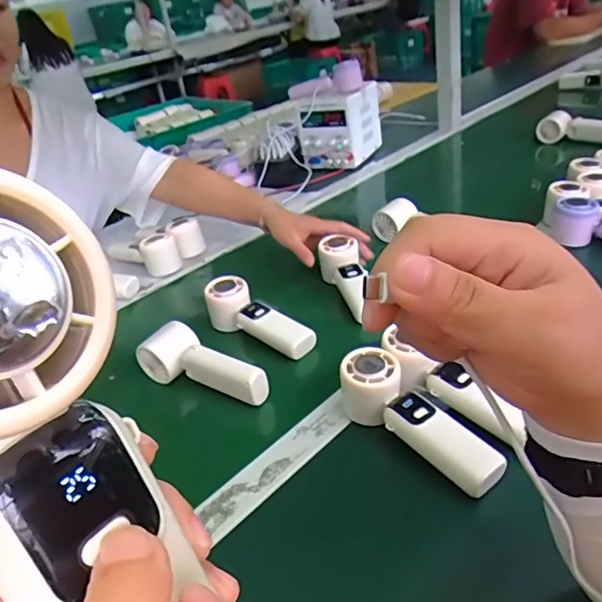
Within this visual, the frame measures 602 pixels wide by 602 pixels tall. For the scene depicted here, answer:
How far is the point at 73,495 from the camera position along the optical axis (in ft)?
0.415

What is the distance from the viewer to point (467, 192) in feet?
4.306

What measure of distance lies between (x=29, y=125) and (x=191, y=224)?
32.7 cm

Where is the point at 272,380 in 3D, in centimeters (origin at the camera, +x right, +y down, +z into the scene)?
(-3.3, 9.2, 62.9)

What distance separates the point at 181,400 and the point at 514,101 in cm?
125.4

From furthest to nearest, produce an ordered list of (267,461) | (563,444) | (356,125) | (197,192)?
(356,125), (197,192), (267,461), (563,444)

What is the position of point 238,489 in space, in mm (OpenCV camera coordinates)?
(-55, 165, 472)

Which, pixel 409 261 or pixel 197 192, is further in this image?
pixel 197 192

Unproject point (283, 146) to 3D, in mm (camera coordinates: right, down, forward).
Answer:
(-38, -336, 1173)

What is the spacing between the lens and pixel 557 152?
111.4cm

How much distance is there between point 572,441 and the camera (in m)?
0.239

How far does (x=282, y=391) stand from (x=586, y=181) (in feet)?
1.771

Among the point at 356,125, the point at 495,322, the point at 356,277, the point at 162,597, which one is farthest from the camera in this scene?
the point at 356,125

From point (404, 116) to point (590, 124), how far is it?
507 millimetres

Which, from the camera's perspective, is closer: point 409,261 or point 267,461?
point 409,261

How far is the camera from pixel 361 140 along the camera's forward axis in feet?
3.907

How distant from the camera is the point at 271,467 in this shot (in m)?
0.488

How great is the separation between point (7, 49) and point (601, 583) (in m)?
0.959

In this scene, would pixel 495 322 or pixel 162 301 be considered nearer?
pixel 495 322

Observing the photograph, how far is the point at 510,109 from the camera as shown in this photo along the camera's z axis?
1.467 meters

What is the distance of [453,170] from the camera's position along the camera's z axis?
4.164 feet

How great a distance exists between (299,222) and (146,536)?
698mm

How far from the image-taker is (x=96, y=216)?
1018 mm
